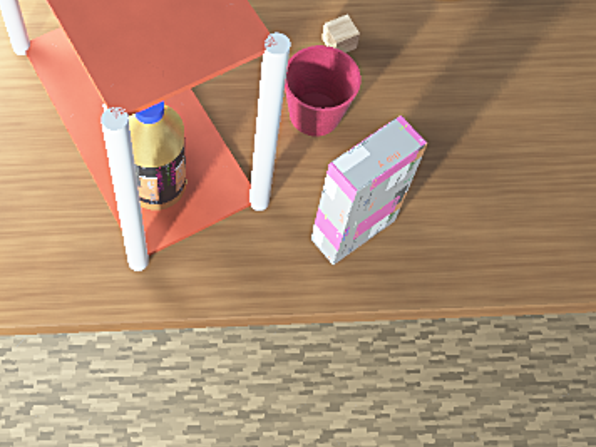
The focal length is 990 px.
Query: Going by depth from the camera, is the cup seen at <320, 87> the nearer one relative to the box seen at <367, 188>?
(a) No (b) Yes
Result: a
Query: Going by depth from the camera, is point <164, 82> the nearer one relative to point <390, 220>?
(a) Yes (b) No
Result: a
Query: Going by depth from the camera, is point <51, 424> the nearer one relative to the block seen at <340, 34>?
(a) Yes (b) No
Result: b
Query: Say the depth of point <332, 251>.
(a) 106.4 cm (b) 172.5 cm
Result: a
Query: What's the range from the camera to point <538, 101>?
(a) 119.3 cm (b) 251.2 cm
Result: a
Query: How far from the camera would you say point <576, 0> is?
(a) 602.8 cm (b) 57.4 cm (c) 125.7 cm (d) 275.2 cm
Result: c
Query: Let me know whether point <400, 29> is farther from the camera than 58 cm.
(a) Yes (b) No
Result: a
